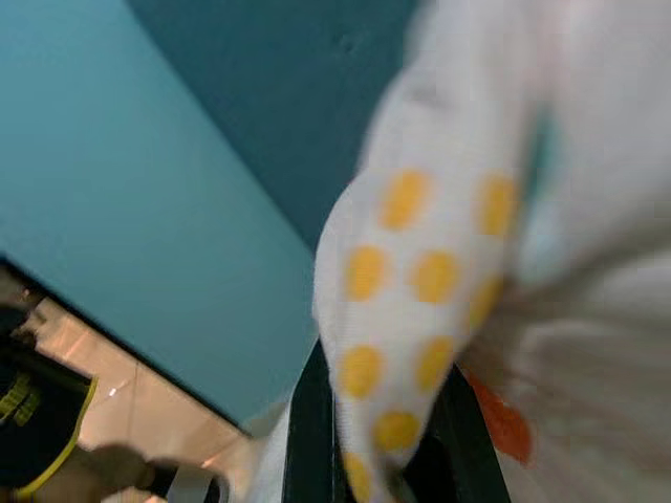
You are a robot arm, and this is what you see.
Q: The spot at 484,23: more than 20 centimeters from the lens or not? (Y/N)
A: N.
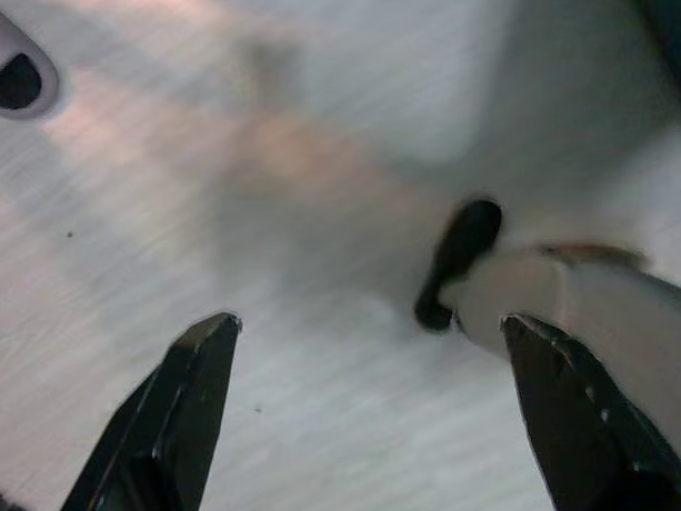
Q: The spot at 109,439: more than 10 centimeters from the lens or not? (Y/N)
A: N.
